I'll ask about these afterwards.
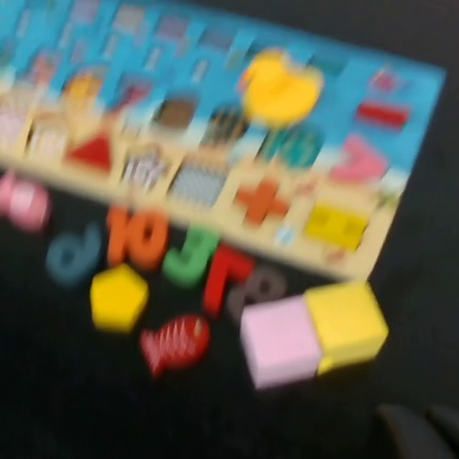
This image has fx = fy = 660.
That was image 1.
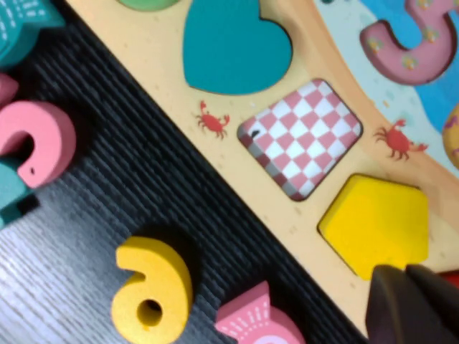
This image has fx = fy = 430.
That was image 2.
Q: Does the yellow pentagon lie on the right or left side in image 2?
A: right
